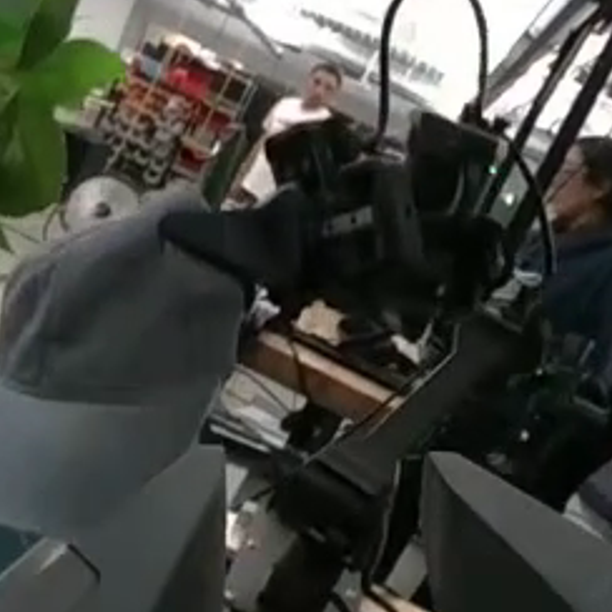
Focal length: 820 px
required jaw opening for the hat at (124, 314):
12 centimetres
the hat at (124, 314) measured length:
20 centimetres
